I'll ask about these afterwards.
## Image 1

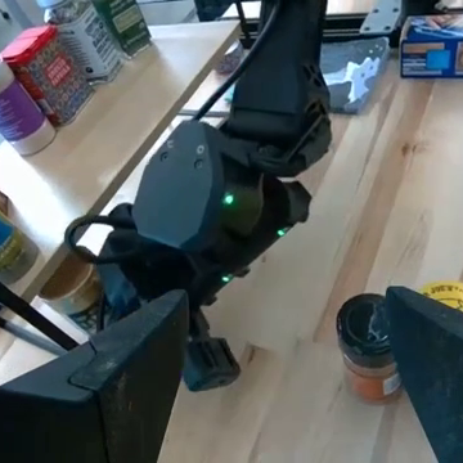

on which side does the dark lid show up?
right
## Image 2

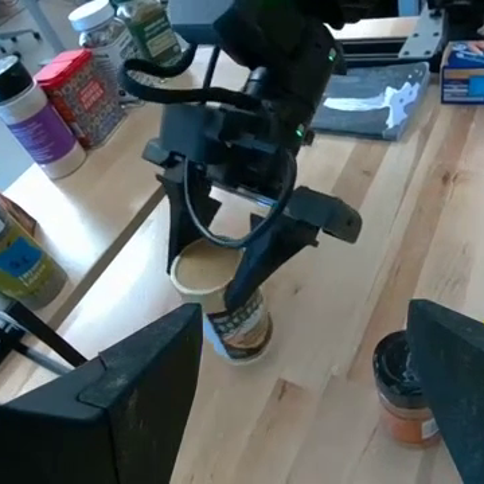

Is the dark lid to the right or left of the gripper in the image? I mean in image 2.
right
